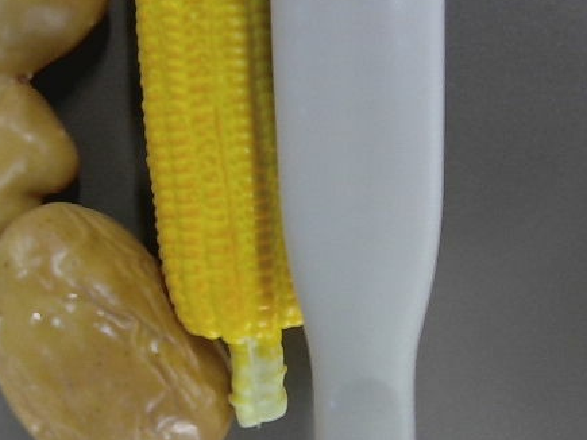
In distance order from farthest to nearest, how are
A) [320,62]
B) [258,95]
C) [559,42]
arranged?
1. [559,42]
2. [258,95]
3. [320,62]

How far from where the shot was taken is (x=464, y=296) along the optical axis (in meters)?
0.21

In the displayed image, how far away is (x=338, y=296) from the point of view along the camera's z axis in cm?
12.4

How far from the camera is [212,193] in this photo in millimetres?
163

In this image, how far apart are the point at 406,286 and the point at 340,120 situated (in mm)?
35

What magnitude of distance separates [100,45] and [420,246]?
13.7cm

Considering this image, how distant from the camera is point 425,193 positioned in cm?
12.4

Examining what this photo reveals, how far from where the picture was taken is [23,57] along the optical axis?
188mm

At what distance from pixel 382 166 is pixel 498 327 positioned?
0.389ft

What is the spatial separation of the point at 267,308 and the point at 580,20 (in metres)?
0.14

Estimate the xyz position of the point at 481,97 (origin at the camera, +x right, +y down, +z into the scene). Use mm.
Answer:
(62, -40, 206)

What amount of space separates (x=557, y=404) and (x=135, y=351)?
14.8 cm

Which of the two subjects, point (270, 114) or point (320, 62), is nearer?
point (320, 62)

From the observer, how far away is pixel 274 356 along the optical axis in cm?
17.5

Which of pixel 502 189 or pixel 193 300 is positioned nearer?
pixel 193 300

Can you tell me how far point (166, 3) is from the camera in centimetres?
16.0

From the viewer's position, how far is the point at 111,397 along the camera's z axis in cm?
16.8

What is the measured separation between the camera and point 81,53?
8.22 inches

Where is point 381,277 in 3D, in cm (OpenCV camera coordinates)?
(1.7, 1.1, 12.2)

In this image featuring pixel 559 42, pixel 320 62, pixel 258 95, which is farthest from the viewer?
pixel 559 42

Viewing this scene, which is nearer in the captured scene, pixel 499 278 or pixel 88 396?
pixel 88 396

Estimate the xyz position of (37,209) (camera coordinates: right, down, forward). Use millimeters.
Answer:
(-71, -3, 175)

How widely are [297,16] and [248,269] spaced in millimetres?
67
